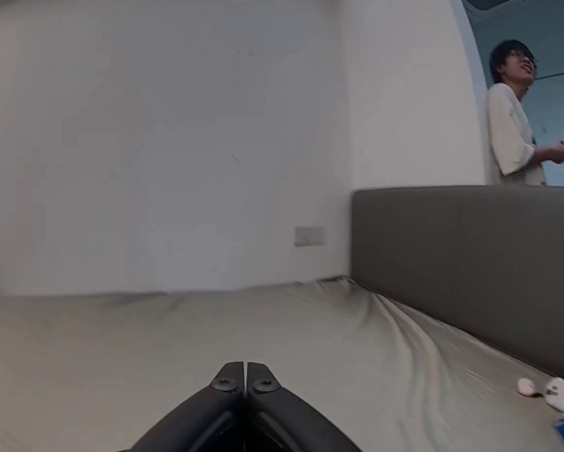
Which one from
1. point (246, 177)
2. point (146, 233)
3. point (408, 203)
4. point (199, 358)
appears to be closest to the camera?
point (199, 358)

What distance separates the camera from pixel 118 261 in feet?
3.849

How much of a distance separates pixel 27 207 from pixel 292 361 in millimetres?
1421

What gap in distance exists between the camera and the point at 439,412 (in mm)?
459

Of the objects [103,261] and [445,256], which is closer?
[445,256]

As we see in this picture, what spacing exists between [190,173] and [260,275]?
0.626 meters

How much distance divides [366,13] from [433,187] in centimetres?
107.8

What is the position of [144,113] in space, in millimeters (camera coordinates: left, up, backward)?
(652, 565, -1169)

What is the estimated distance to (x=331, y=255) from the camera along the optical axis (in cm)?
154.4

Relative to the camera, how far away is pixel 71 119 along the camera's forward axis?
40.93 inches

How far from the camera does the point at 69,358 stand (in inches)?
23.38

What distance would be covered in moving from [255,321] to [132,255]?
0.693 m

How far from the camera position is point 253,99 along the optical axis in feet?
4.410

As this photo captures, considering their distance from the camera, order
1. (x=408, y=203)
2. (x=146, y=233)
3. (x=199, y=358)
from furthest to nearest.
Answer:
(x=146, y=233) > (x=408, y=203) > (x=199, y=358)

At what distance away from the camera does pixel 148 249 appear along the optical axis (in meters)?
1.220

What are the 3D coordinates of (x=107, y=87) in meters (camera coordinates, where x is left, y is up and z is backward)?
(0.844, 0.714, -1.090)

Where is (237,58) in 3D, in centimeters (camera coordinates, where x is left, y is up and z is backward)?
(21.3, 90.1, -129.8)

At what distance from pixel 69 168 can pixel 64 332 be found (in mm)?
793

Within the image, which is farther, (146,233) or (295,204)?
(295,204)

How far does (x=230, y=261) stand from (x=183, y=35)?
1.239 metres

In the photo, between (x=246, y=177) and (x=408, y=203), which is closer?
(x=408, y=203)

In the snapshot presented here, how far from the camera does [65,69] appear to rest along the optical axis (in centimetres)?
99.0

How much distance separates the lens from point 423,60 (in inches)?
38.18
